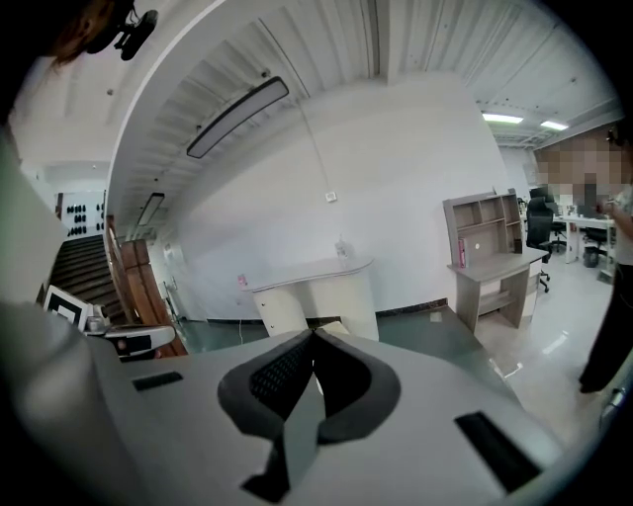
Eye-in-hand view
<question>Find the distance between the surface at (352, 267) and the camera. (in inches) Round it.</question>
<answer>The surface at (352, 267) sits about 37 in away.</answer>
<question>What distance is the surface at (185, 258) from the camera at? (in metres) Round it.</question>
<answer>About 2.24 m.</answer>
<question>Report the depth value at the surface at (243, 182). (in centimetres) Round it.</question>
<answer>It's about 158 cm away.</answer>
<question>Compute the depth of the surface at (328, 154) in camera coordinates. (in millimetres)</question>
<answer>About 1262 mm.</answer>
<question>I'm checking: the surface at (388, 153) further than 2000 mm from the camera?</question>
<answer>No</answer>
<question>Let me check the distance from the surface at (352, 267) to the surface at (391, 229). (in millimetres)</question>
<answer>Close to 608 mm.</answer>
